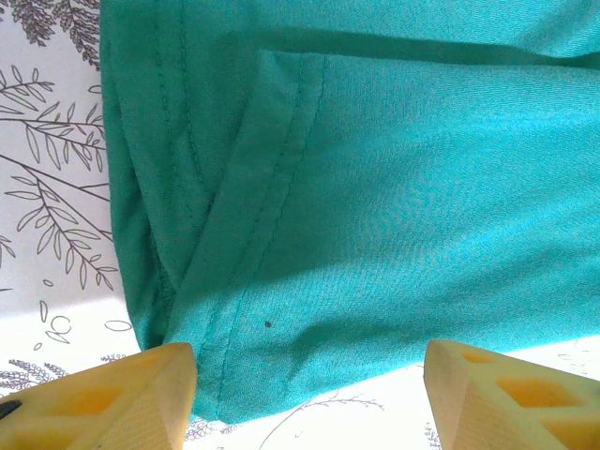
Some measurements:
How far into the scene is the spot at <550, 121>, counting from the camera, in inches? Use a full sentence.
In camera coordinates, the spot at <550, 121> has a depth of 4.7 inches.
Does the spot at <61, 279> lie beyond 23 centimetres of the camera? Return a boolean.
false
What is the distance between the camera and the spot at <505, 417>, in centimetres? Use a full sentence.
The camera sees the spot at <505, 417> at a depth of 5.8 centimetres.
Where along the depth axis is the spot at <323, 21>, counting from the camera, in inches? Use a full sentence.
In camera coordinates, the spot at <323, 21> has a depth of 4.2 inches.
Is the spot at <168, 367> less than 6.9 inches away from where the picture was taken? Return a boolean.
true
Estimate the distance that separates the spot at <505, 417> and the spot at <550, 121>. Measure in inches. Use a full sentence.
The direct distance between the spot at <505, 417> and the spot at <550, 121> works out to 4.1 inches.
